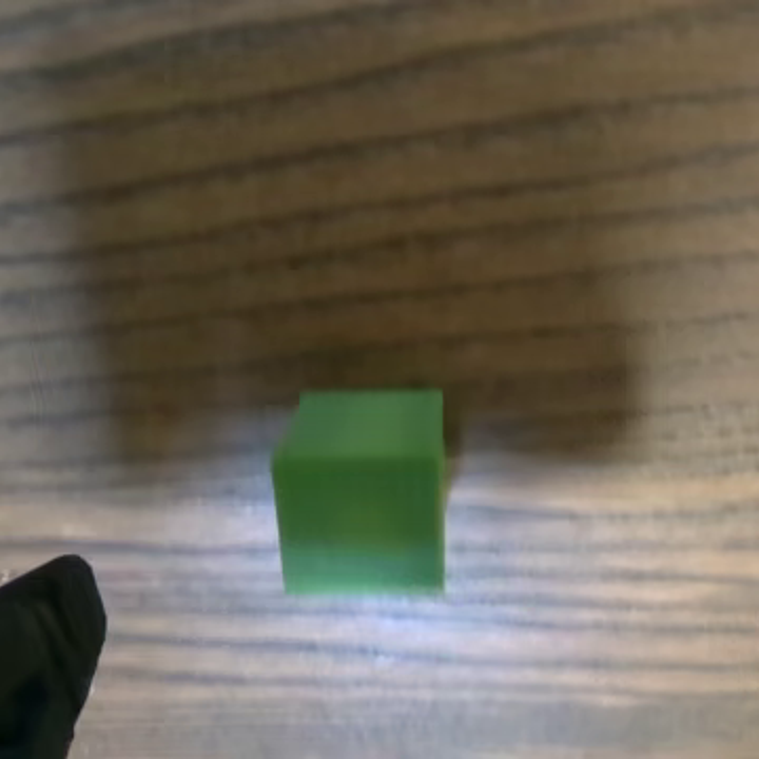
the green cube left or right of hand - Left
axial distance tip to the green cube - 1.3 centimetres
